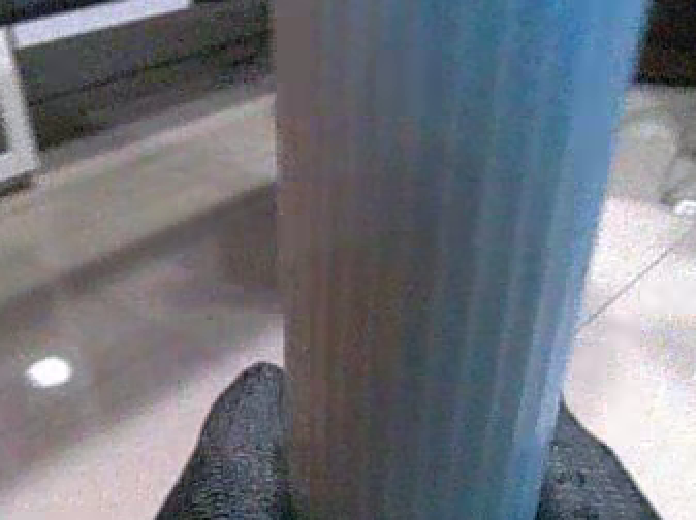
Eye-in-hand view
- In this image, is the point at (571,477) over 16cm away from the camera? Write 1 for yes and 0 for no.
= 0
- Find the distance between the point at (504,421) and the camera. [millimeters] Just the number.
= 58
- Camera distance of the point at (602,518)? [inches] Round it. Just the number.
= 3
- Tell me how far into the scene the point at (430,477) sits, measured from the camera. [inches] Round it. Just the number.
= 2
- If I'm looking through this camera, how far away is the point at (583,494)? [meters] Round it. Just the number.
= 0.07
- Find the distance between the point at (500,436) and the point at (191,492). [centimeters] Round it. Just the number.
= 3
